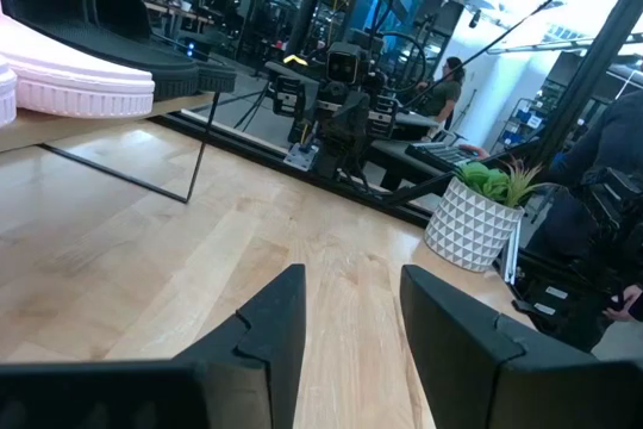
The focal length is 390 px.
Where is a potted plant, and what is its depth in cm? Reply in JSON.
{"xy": [480, 212], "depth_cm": 61.4}
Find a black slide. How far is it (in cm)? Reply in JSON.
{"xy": [99, 19], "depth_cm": 36.0}
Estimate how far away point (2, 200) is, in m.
0.363
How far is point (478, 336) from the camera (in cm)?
6.6
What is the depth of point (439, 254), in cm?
66.4
